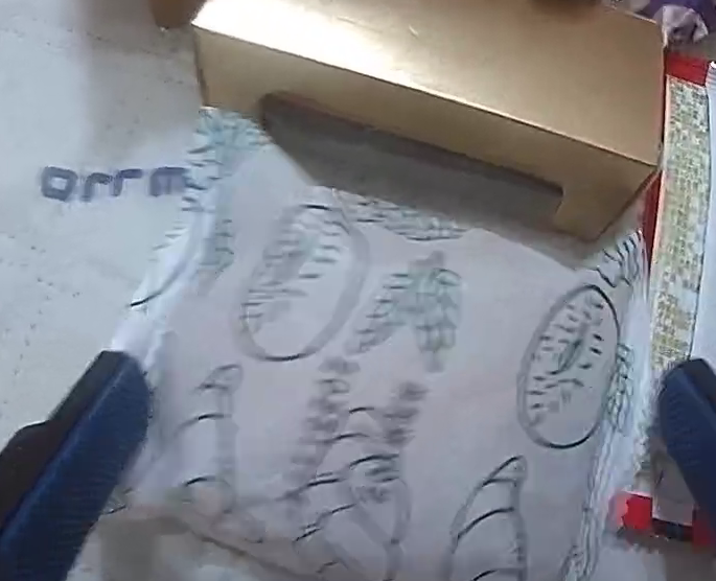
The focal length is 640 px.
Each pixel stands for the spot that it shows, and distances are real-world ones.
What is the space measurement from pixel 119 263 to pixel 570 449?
0.103 metres

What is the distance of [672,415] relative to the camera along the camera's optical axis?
10.5 cm

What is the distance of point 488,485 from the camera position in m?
0.099

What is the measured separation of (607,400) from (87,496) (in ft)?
0.291

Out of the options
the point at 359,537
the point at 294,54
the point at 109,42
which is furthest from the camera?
the point at 109,42

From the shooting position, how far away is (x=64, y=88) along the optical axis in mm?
157

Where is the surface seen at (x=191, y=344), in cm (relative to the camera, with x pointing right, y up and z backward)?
(-2.9, -1.0, -11.1)

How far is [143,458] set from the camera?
0.359ft

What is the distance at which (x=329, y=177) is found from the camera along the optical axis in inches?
5.71

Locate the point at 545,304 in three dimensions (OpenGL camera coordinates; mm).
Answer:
(33, -3, -110)

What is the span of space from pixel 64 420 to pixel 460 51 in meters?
0.099

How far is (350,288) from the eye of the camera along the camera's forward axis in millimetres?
111

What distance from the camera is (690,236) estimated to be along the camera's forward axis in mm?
138

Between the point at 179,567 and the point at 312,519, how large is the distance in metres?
0.041

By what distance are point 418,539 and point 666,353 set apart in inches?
2.67

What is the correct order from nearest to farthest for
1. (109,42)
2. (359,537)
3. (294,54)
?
(359,537)
(294,54)
(109,42)

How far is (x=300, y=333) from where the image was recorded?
0.356ft

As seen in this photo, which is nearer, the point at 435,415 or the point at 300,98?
the point at 435,415

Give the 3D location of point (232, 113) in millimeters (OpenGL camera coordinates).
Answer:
(-28, 38, -135)

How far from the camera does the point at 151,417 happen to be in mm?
110

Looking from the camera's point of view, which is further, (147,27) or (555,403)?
(147,27)

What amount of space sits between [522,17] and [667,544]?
119 mm

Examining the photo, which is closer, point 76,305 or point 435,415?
point 435,415
